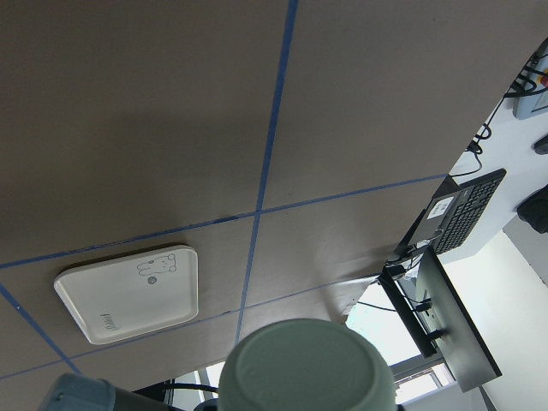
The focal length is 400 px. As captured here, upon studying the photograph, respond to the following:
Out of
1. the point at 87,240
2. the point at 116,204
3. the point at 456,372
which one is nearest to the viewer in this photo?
the point at 116,204

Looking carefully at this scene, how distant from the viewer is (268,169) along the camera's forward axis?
58.6 cm

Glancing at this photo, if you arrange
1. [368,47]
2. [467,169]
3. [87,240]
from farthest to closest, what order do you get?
[467,169] > [87,240] > [368,47]

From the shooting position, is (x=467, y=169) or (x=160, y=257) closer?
(x=160, y=257)

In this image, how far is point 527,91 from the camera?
683 mm

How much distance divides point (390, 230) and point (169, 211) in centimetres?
53.8

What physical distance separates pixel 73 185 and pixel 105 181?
3.7 centimetres

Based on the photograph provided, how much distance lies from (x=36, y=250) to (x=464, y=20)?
638 mm

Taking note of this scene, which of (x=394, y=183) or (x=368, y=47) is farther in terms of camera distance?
(x=394, y=183)

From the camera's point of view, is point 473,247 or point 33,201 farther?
point 473,247

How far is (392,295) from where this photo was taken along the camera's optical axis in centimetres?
122.3

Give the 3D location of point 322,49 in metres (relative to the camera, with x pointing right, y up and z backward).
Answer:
(0.054, 0.178, -0.448)

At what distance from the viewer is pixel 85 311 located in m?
0.72

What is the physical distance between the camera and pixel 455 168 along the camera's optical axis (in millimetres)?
1000

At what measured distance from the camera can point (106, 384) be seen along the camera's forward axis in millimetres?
388

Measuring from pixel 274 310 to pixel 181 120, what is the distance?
72.4 centimetres

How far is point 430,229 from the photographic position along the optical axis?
1109 millimetres

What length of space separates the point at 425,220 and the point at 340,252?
28.9 centimetres

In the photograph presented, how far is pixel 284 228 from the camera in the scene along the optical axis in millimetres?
737

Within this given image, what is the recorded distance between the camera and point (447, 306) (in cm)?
100.1

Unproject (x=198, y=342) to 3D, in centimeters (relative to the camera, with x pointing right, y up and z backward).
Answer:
(-20.3, -36.4, -106.4)

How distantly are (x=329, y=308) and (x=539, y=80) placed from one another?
0.80 m

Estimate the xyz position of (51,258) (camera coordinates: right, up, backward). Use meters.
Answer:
(-0.323, -0.074, -0.576)
